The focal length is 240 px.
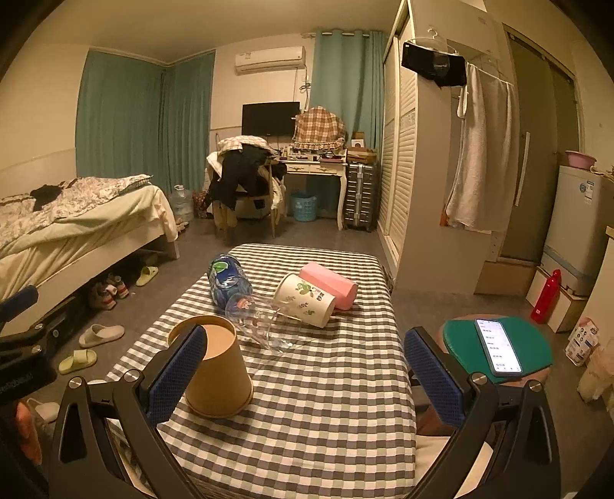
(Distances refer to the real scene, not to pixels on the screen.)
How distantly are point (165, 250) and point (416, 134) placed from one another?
1914 mm

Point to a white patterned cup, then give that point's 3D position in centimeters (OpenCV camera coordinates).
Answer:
(307, 301), at (0.1, 6.3, 33.3)

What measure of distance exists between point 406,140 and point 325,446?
5.817 feet

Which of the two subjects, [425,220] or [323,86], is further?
[323,86]

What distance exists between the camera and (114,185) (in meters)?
1.016

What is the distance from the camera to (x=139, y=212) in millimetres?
1163

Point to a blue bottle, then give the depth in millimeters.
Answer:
(228, 278), 360 millimeters

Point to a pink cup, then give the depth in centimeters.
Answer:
(330,284), 37.9 centimeters

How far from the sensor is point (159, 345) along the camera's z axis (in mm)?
282

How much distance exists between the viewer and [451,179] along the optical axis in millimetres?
1071

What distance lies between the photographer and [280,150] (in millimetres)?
2576

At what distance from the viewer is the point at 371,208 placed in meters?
2.319

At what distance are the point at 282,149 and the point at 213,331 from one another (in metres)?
2.715

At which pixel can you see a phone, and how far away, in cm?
[497, 346], 32.0 cm

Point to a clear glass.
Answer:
(261,323)

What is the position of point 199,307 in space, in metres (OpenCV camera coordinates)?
(-0.189, 0.087, 0.380)

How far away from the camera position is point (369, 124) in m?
2.309

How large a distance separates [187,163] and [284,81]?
177.4 centimetres

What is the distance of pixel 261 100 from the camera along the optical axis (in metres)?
2.407

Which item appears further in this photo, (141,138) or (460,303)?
(141,138)

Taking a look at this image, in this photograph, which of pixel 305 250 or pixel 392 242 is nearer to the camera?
pixel 305 250

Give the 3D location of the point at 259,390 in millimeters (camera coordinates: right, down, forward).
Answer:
(-55, 153, 240)
